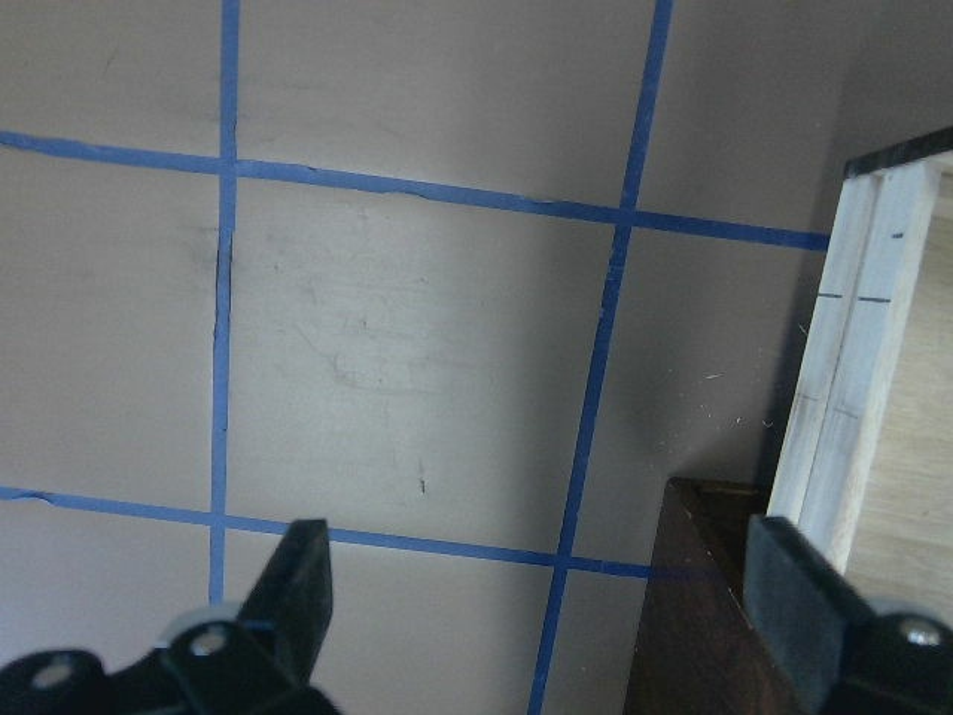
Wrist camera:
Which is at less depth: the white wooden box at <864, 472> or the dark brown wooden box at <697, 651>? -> white wooden box
